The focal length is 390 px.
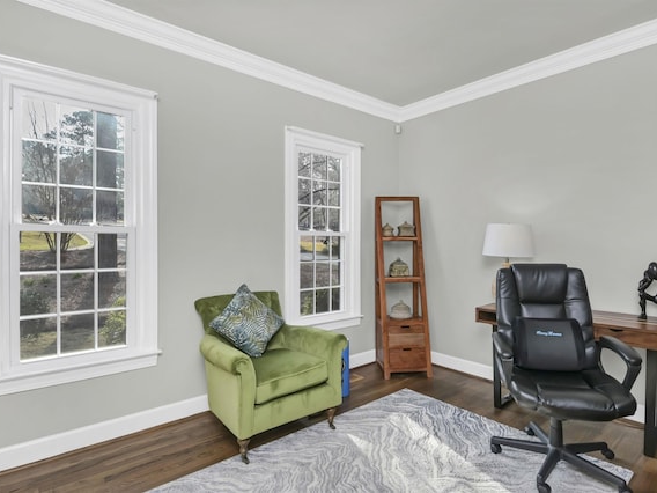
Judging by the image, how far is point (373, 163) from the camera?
13.9ft

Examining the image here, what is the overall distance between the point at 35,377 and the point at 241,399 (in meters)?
1.23

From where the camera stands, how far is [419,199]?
4.29 m

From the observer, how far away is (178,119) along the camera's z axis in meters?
2.91

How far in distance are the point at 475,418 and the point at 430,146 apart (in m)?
2.69

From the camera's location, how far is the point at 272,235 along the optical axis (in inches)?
135

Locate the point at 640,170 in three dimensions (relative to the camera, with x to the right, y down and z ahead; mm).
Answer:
(2273, -553, 2826)

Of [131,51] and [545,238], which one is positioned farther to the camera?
[545,238]

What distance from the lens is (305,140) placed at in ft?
12.1

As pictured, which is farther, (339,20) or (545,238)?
(545,238)

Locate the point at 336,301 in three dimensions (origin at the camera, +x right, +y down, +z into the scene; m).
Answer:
(0.08, 0.57, 4.07)

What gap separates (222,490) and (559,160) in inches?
133

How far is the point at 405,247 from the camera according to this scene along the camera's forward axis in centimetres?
437

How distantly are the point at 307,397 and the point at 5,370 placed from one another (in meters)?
1.78

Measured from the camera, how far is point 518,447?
2310mm

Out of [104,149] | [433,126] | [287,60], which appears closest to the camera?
[104,149]

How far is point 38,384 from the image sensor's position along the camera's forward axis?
7.77 feet

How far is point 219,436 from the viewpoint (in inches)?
105

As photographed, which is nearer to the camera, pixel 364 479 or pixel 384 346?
pixel 364 479

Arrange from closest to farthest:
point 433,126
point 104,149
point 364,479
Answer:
point 364,479 < point 104,149 < point 433,126

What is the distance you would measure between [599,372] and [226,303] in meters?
2.55

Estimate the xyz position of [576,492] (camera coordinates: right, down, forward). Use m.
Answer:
(1.29, 1.27, 2.01)

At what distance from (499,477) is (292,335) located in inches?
64.1
